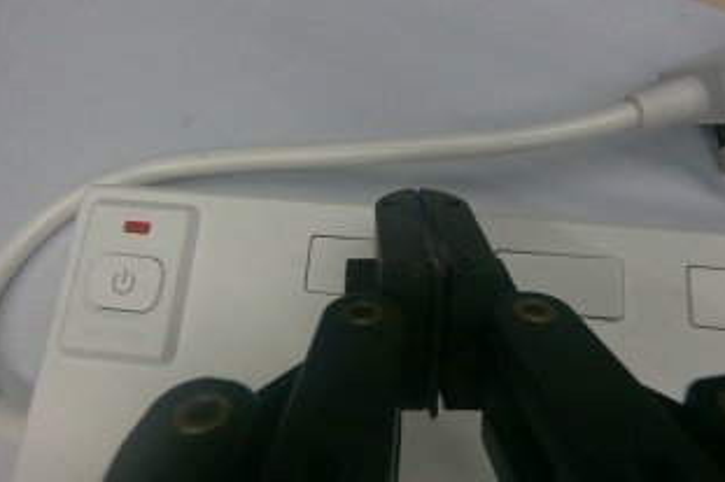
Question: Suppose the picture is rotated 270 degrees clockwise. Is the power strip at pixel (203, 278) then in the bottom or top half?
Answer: Bottom.

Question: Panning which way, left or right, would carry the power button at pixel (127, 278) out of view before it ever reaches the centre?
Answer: Right.

